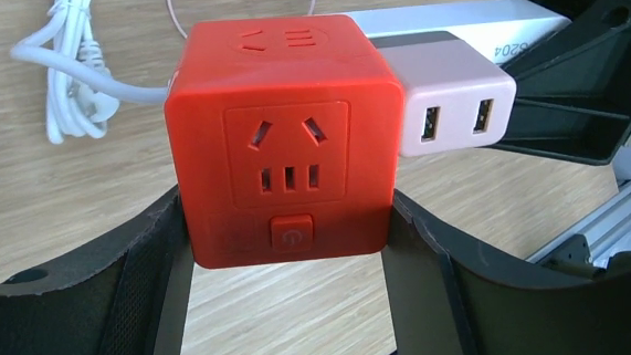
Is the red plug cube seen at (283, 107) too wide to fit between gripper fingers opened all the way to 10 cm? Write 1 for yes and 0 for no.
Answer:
0
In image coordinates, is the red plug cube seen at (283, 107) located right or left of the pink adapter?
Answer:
Left
